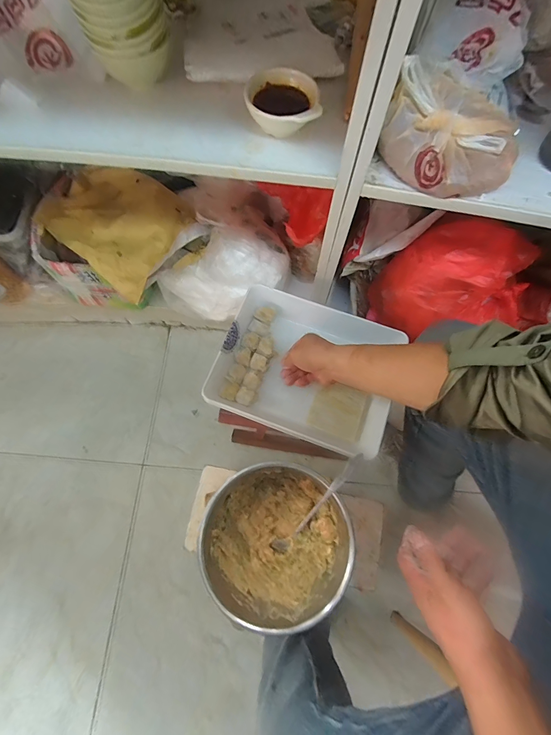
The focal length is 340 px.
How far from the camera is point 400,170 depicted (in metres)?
0.472

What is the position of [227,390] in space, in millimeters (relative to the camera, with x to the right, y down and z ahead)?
(-86, 41, 618)

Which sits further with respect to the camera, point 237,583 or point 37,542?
point 37,542

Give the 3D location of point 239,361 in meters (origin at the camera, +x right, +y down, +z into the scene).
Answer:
(-0.066, -0.011, 0.629)

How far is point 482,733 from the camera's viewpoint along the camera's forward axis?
261 millimetres

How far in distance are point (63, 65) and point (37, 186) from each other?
0.398 meters

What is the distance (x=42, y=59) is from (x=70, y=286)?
41.1 centimetres

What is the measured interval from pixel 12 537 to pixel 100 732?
43.0 centimetres

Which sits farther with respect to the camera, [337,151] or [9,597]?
[9,597]

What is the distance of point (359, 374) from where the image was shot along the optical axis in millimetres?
468

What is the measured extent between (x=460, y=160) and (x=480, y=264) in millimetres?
231

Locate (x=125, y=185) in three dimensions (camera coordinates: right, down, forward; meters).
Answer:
(-0.340, -0.412, 0.779)

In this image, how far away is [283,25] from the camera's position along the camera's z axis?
0.528 meters

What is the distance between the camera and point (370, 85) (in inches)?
14.26

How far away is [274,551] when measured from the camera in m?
0.449

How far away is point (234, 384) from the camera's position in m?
0.624

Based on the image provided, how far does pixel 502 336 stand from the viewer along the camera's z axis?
34.6 centimetres

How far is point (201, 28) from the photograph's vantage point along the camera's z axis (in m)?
0.567

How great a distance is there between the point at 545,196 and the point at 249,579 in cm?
65.5

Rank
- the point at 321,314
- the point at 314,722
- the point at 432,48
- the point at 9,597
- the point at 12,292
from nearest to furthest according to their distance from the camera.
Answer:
the point at 314,722, the point at 432,48, the point at 321,314, the point at 9,597, the point at 12,292

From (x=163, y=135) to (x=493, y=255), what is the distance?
0.579m

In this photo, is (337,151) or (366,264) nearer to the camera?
(337,151)

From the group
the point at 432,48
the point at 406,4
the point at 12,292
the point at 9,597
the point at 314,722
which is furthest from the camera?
the point at 12,292
